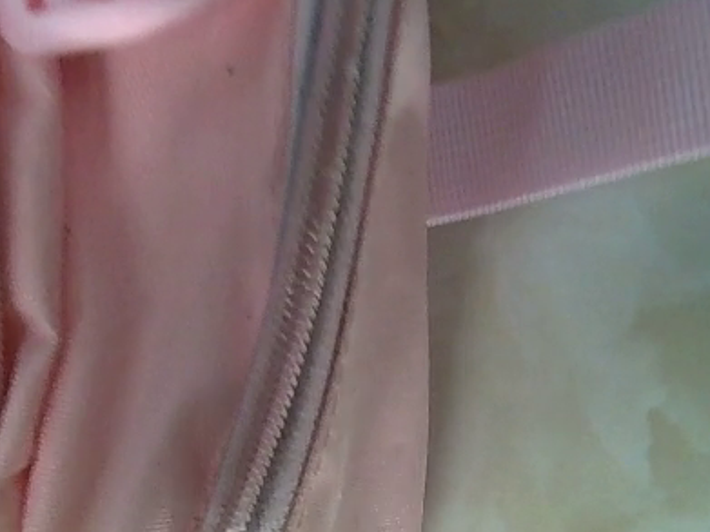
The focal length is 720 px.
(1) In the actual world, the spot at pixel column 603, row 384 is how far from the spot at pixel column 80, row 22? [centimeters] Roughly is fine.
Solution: 11
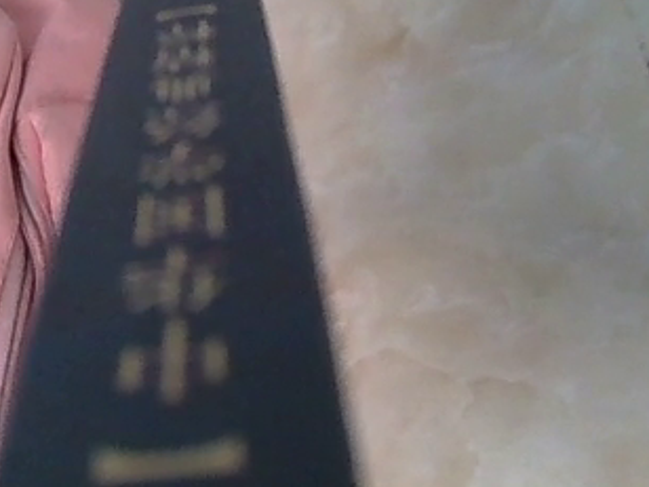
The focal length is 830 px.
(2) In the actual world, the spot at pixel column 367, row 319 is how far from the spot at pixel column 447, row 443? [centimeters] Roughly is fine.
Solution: 5
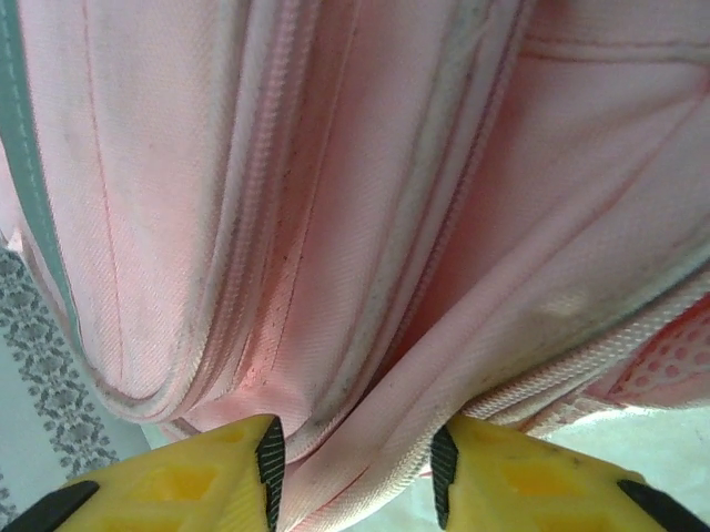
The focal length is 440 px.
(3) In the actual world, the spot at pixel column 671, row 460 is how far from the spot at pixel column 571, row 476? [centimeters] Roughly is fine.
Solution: 13
